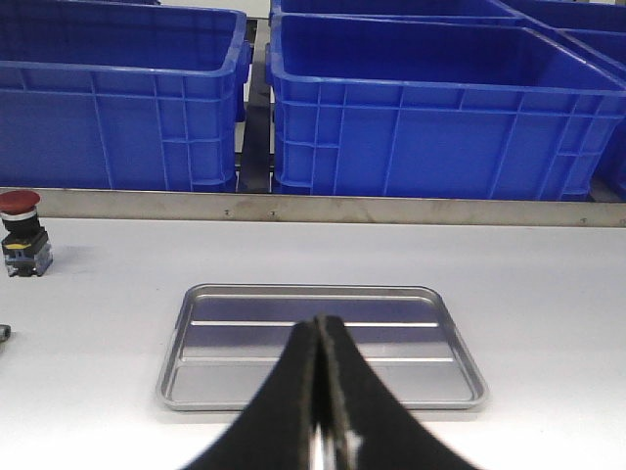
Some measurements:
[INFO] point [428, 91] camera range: 53 centimeters
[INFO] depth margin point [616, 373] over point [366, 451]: 33 centimeters
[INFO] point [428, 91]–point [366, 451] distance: 51 centimeters
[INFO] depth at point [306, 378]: 9 centimeters
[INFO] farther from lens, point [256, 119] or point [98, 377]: point [256, 119]
